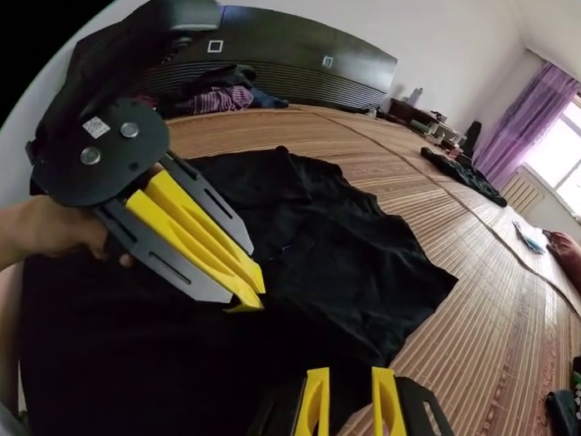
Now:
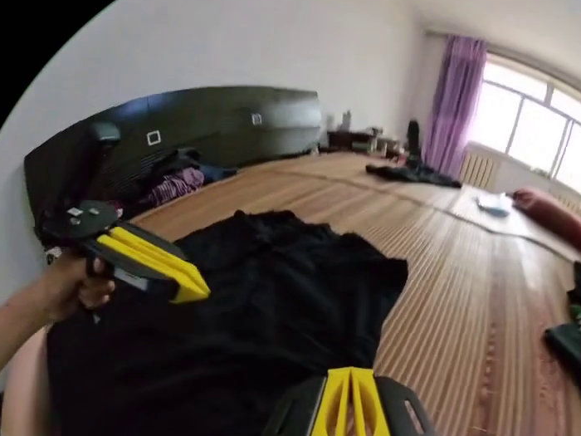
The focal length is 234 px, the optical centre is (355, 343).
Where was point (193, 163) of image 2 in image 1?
[247, 82]
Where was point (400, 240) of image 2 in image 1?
[442, 242]
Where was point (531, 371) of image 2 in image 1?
[527, 429]
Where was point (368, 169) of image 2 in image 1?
[424, 152]
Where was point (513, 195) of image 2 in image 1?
[550, 235]
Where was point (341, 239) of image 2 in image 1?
[386, 220]
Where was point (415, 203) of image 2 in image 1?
[462, 206]
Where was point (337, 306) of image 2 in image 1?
[367, 298]
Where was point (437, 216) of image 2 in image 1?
[480, 229]
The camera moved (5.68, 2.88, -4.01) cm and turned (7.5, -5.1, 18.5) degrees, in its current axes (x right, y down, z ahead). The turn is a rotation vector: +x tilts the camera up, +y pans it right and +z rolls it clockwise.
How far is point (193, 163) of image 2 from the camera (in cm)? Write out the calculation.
Match in image 1: (247, 82)
Lens distortion: too large to triangulate
Estimated depth ≈ 78.1 cm
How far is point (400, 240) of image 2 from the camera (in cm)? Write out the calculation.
Match in image 1: (442, 242)
Lens distortion: too large to triangulate
Estimated depth ≈ 52.9 cm
